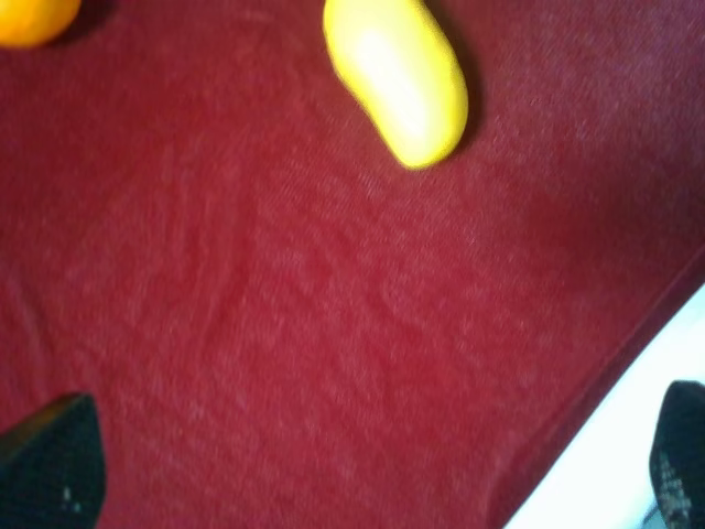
[request] Tell me the distance between the camera and pixel (419, 252). [m]
[reply] 0.417 meters.
[request] In this photo, does pixel (674, 262) lie less than 0.3 meters from the point the shot was taken from? (yes/no)
[reply] No.
[request] What's the depth to pixel (449, 109) (m)?
[reply] 0.371 meters.
[request] what depth is pixel (63, 273) at
[m]
[reply] 0.419 meters.
[request] If you stretched a string from pixel (631, 267) straight to pixel (63, 273), how long would it be (m)?
[reply] 0.353 meters.
[request] what depth is pixel (315, 335) at
[m]
[reply] 0.419 meters.
